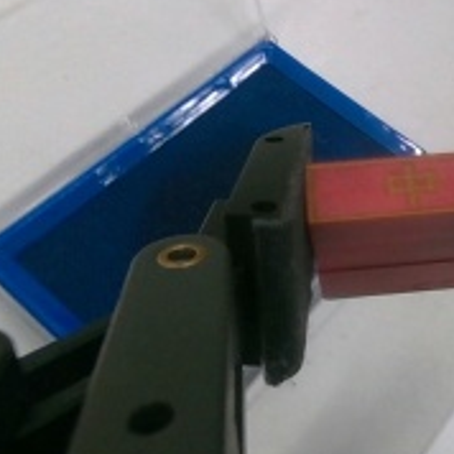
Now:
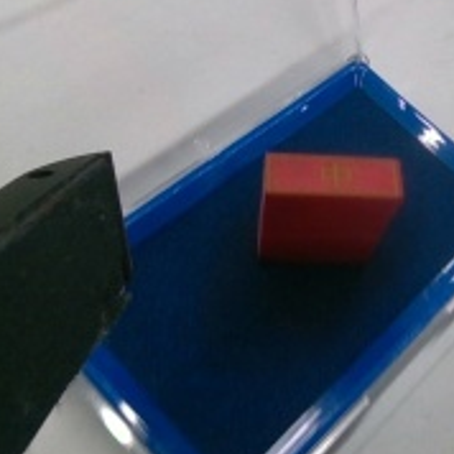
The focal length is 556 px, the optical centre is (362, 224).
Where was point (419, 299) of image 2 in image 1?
hidden
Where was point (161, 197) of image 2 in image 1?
[95, 169]
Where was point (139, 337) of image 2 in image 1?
[81, 286]
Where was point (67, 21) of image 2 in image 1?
[7, 32]
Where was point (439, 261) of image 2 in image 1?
hidden
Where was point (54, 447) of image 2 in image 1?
hidden
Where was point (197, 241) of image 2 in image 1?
[129, 203]
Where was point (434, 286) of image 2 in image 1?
hidden
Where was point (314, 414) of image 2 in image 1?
hidden
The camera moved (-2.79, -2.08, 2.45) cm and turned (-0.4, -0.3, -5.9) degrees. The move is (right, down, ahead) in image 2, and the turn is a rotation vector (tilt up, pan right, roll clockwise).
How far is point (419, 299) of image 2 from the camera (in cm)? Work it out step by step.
Same point in image 1: hidden, so can't triangulate
Depth ≈ 16.4 cm
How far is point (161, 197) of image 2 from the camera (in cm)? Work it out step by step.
Same point in image 1: (95, 169)
Lens distortion: small
With the camera's turn undone = (95, 169) rotated by (0.4, 0.3, 5.9) degrees = (106, 138)
Disparity in y = 138 - 197 = -59 px
Pixels from centre = 138 - 224 = -86 px
Depth = (focal length · move down - pixels from centre · move ahead) / disparity = (556 · (-2.08) - (-86) · 2.45) / (-59) = (-1156.48 - (-210.7)) / (-59) = -945.78 / (-59) = 16.0 cm
